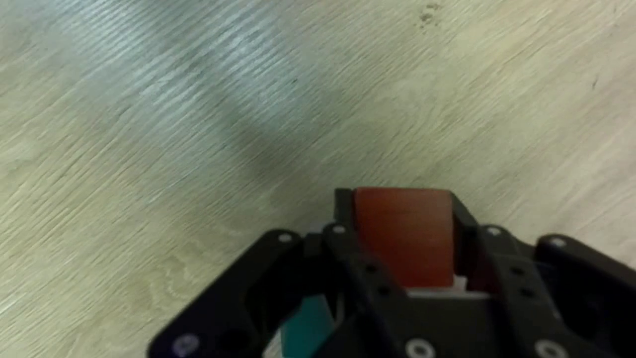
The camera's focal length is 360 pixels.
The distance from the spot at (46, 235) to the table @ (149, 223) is 6.8 cm.
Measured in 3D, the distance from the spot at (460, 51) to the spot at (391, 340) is 27.2 cm.
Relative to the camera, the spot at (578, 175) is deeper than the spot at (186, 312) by 22.2 cm.
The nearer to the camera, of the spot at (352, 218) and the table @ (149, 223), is the spot at (352, 218).
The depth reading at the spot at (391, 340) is 7.1 cm.
